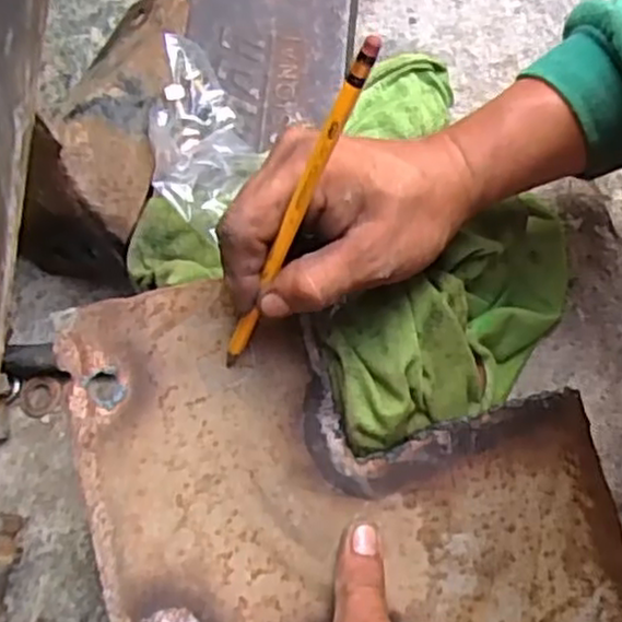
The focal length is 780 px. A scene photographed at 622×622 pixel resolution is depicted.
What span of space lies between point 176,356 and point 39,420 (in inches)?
5.23

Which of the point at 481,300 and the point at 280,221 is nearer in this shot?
the point at 280,221

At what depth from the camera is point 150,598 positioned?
1.285ft

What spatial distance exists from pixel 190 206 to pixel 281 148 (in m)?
0.079

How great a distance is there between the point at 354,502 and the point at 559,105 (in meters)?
0.222

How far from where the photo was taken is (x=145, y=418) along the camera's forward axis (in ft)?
1.304

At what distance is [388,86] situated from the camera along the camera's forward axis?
485 mm

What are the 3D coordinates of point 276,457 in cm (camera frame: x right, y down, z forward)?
(-1.7, 7.4, 40.5)

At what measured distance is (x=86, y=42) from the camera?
1.826 feet

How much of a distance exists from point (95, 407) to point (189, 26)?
24.8cm

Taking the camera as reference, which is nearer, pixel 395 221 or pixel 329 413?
pixel 395 221

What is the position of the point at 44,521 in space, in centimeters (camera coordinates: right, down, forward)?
(-15.4, 12.1, 47.1)

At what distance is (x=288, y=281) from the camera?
349 mm

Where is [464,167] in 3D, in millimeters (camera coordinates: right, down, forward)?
(71, -67, 356)

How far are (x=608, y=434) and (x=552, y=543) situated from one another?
8.0cm

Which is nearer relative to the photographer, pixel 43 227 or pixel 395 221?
pixel 395 221

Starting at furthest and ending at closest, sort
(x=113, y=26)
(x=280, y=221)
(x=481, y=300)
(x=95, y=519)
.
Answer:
(x=113, y=26), (x=481, y=300), (x=95, y=519), (x=280, y=221)

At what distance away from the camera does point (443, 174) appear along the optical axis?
0.354 meters

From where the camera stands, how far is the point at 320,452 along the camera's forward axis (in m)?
0.408

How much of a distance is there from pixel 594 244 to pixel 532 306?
7.0 centimetres

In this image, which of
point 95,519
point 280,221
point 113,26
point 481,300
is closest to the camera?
point 280,221

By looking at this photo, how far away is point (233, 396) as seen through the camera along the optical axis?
0.404 m

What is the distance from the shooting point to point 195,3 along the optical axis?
49.9 cm
